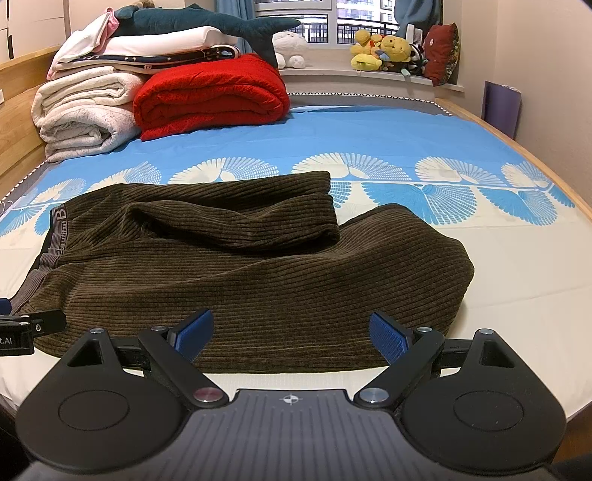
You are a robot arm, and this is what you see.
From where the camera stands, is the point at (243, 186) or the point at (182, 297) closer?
The point at (182, 297).
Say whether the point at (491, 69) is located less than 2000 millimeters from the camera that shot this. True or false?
True.
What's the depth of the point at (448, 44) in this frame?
1072 millimeters.
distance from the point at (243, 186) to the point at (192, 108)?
667 millimeters.
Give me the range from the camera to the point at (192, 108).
890 millimeters.
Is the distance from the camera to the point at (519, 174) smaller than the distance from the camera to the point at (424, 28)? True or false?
True.
